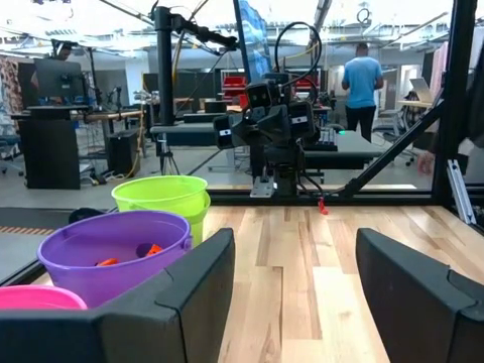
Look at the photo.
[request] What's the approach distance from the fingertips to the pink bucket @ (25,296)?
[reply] It's 10.7 cm.
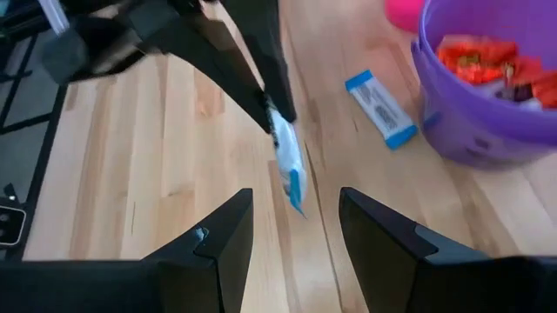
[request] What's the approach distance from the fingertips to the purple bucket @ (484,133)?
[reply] It's 7.6 cm.
